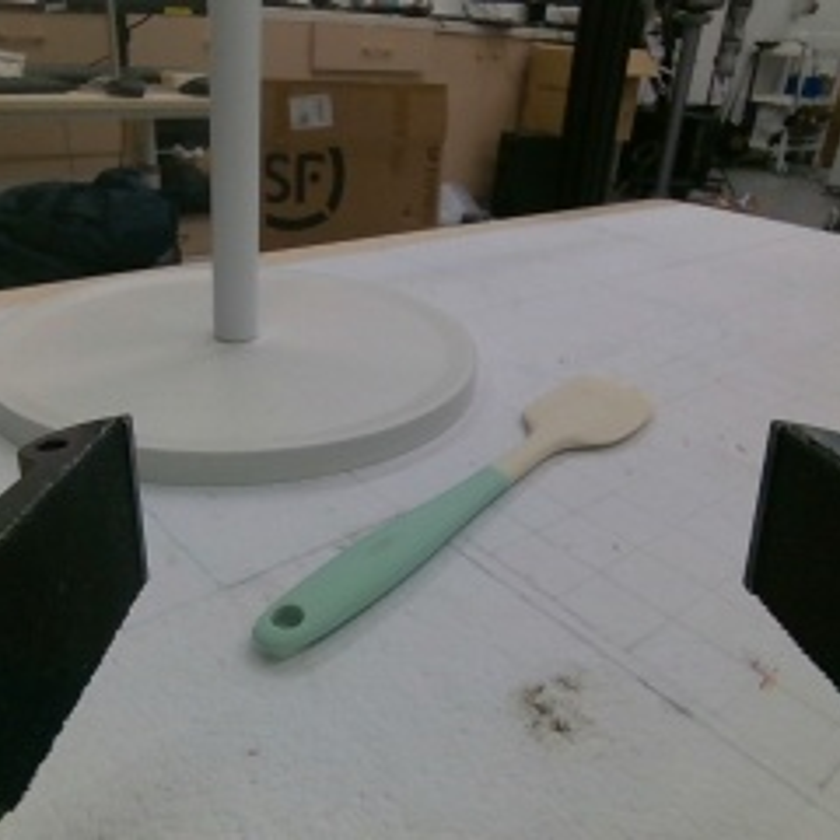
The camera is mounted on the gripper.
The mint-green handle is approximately 1.6 cm in width.
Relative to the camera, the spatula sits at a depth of 31.2 cm.
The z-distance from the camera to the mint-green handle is 20.4 cm.
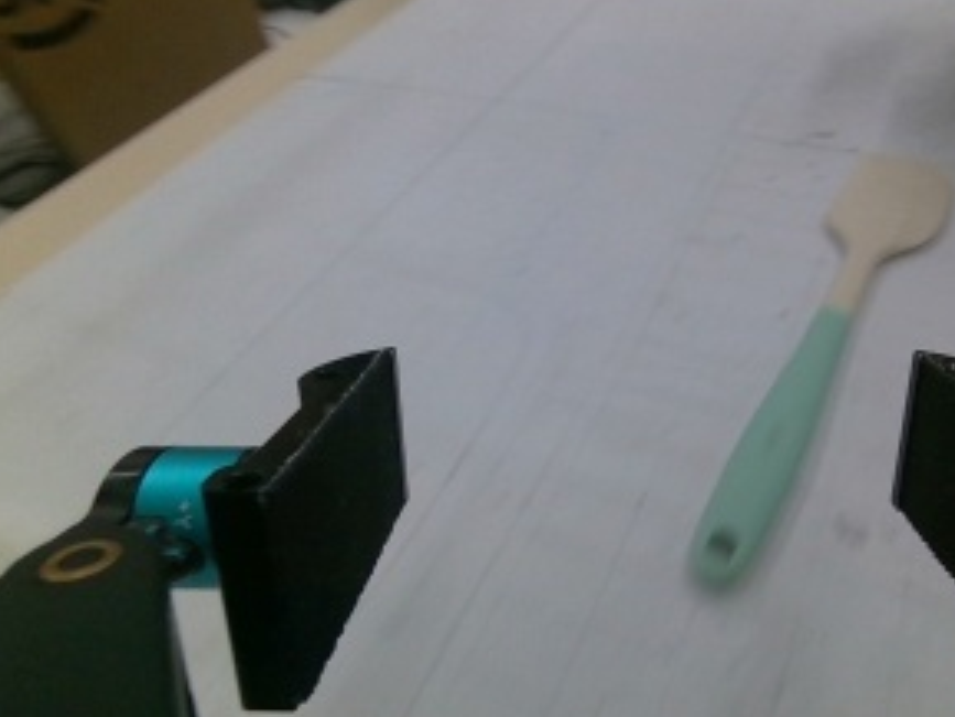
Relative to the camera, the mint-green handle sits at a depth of 20.6 cm.
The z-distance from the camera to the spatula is 29.3 cm.
